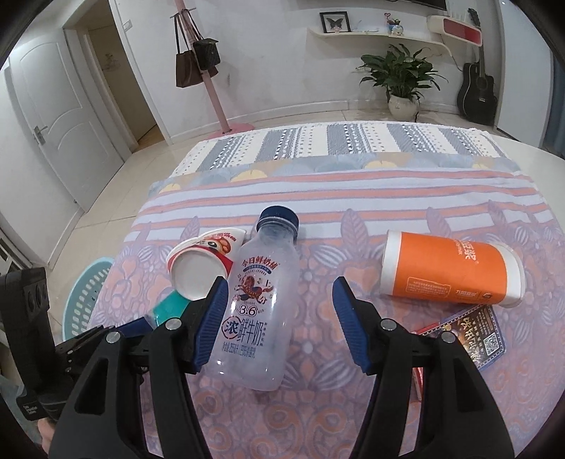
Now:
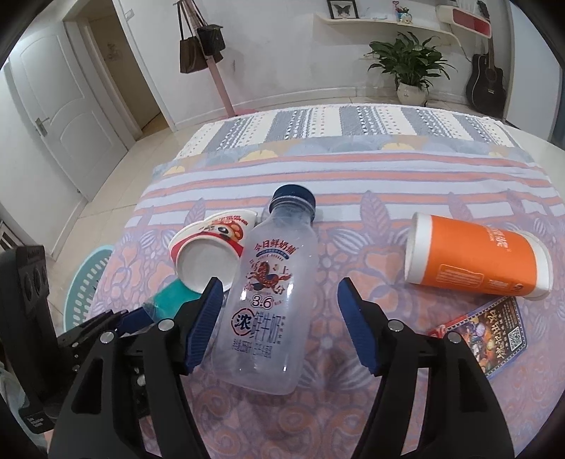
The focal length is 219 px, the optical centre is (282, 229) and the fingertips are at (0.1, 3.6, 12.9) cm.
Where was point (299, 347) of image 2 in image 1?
[282, 351]
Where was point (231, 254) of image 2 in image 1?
[221, 269]
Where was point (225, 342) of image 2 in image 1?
[217, 344]
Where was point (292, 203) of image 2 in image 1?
[276, 223]
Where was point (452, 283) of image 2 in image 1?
[422, 294]
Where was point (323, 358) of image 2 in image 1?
[304, 361]
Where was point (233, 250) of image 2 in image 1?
[222, 263]
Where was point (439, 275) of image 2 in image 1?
[408, 287]
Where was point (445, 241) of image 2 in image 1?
[413, 256]
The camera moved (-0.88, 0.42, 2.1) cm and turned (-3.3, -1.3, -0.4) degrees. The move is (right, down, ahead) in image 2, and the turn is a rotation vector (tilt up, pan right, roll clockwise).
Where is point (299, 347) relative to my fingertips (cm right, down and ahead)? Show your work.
Same point in image 1: (282, 351)
Lens distortion: too large to triangulate
Estimated depth: about 11.5 cm
Right of the camera: about 1.0 cm
Down from the camera: about 7.0 cm
Offset = (right, down, depth) - fingertips = (1.0, 7.0, 11.5) - (0.1, 3.6, 12.9) = (0.9, 3.4, -1.4) cm
Is that point where the fingertips would close? no
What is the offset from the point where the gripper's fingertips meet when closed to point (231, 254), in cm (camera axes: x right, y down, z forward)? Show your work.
Same point in image 1: (221, 269)
Lens distortion: small
With the camera's turn undone = (221, 269) rotated by (3.3, 1.3, 0.4) degrees = (227, 255)
Shift in x = 227 - 231 = -4 px, too small to triangulate
Estimated depth: about 15.5 cm
Right of the camera = (x - centre x) * depth / focal length = (231 - 282) * 15.5 / 219 = -3.6 cm
Down from the camera = (y - centre y) * depth / focal length = (254 - 229) * 15.5 / 219 = 1.8 cm
Offset = (right, down, depth) - fingertips = (-3.6, 1.8, 15.5) - (0.1, 3.6, 12.9) = (-3.7, -1.8, 2.6) cm
Is that point where the fingertips would close? no
